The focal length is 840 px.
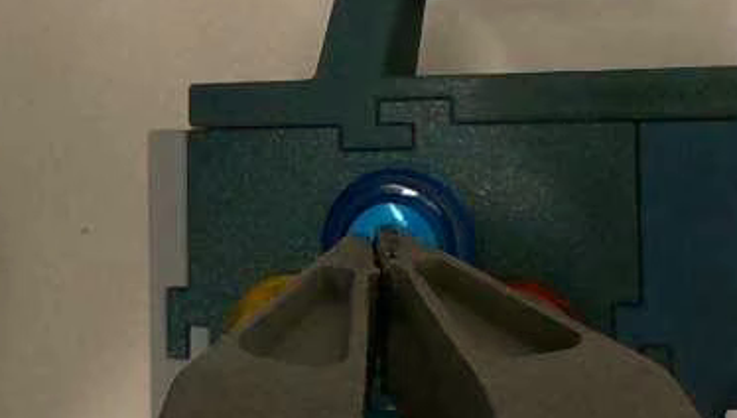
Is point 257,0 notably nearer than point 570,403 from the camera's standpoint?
No

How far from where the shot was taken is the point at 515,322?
99 mm

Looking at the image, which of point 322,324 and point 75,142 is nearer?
point 322,324

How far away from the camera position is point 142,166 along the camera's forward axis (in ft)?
0.964

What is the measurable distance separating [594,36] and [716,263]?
0.361 feet

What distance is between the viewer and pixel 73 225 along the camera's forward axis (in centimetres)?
30.2

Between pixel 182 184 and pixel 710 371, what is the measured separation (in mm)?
120

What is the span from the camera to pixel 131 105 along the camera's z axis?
0.293 metres

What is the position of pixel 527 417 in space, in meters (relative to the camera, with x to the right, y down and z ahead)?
(0.014, 0.018, 0.079)

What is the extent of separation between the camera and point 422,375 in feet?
0.374

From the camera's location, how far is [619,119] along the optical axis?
173mm

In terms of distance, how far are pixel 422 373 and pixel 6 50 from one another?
249 millimetres

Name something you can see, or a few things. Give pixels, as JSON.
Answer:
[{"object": "blue button", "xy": [399, 209]}]

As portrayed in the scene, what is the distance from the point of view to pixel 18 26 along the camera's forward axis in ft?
0.986

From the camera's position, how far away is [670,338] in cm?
17.5

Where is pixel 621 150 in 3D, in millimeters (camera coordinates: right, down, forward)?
(52, -12, 174)

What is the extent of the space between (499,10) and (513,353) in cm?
19.2

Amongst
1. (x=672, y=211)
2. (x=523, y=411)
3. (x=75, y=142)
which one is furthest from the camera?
(x=75, y=142)
